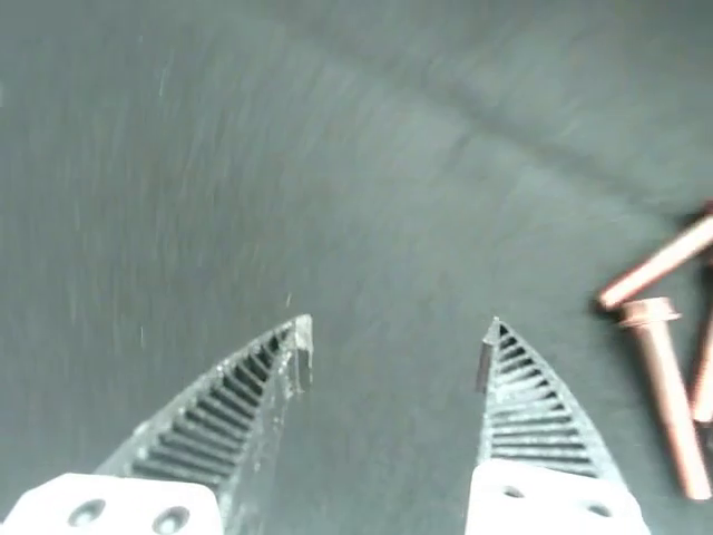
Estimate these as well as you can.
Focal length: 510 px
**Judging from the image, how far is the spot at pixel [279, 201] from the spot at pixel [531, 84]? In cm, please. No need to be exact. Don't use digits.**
fourteen centimetres

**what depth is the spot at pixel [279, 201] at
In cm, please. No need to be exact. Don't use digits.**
twenty-four centimetres

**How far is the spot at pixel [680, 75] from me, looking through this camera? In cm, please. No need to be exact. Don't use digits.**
twenty-six centimetres

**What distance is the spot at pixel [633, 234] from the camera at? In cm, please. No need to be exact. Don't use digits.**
twenty-four centimetres

